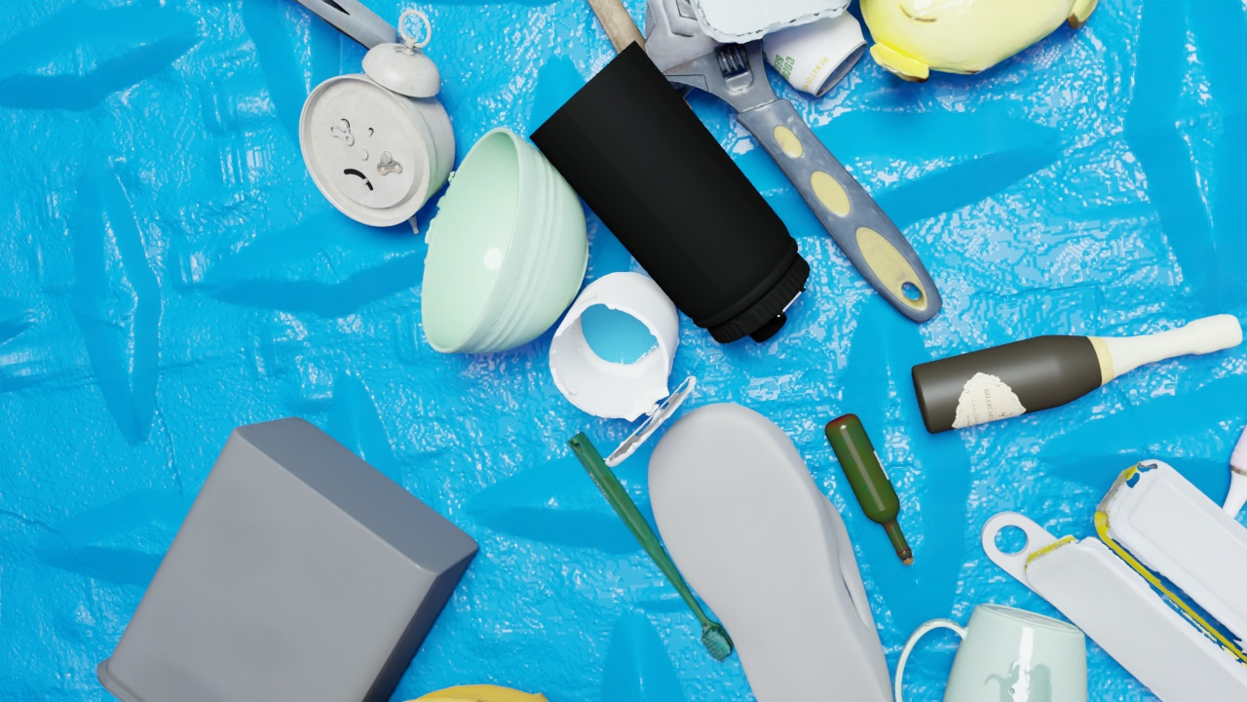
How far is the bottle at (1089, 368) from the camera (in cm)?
55.1
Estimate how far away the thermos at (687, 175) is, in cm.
56.2
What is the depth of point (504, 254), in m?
0.558
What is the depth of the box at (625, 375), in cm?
55.9
